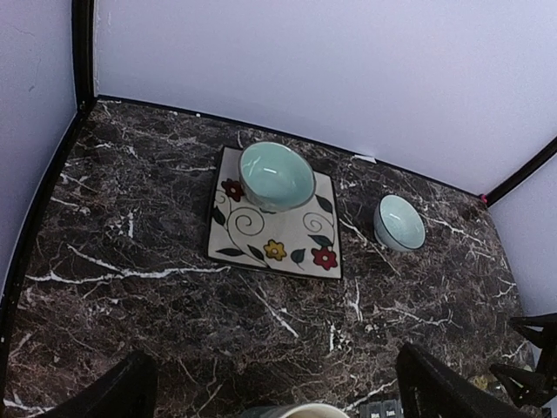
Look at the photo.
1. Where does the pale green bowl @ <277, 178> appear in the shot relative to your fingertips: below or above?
Above
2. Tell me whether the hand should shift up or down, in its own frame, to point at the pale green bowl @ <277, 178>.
Down
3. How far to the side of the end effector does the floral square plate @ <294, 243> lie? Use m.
Right by 0.031 m
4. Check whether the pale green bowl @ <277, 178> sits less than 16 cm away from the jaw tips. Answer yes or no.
No
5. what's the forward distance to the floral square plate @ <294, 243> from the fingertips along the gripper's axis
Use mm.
325 mm
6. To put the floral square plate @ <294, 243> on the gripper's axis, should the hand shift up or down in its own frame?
Down
